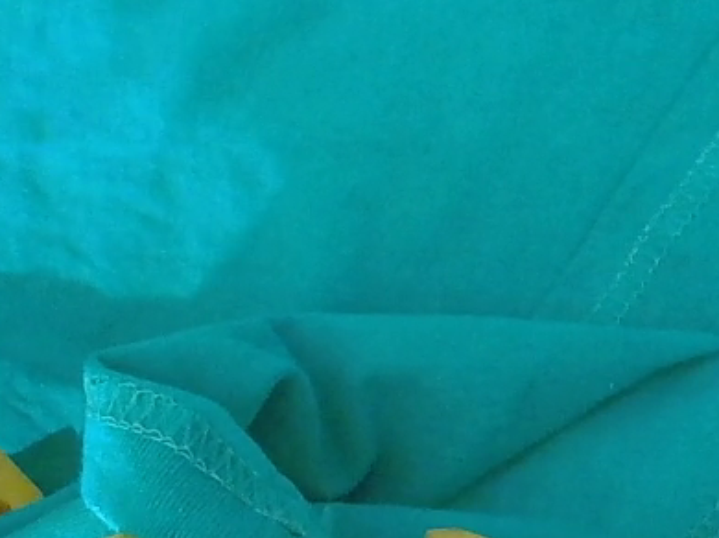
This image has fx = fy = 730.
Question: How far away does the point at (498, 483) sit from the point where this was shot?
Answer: 6.2 inches

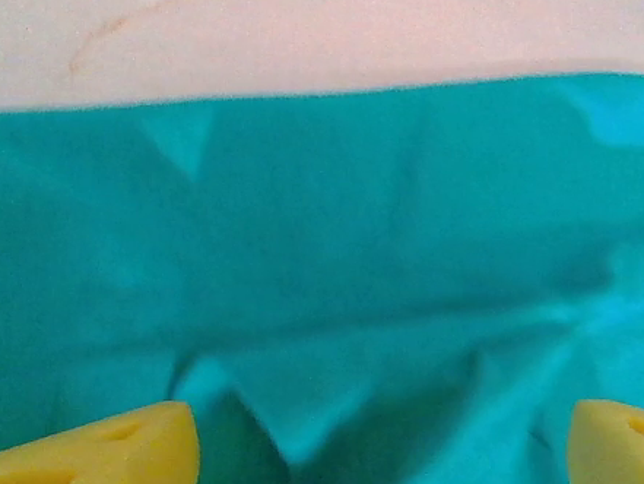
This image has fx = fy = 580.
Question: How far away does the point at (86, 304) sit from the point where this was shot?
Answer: 4.9 inches

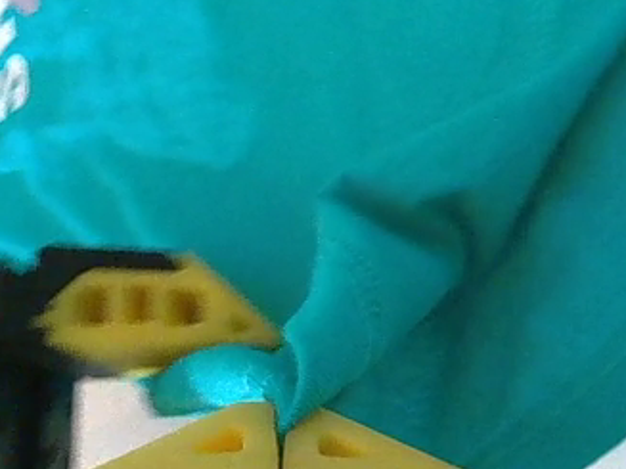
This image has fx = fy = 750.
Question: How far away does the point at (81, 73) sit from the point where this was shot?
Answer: 12.5 inches

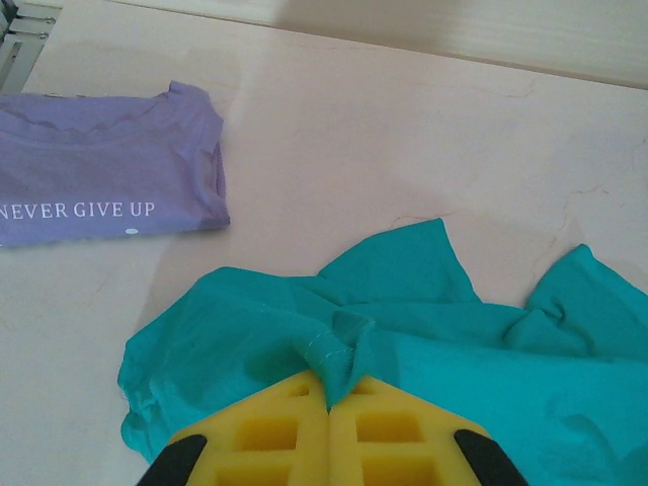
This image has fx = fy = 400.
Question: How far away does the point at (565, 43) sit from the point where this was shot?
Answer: 23.1 inches

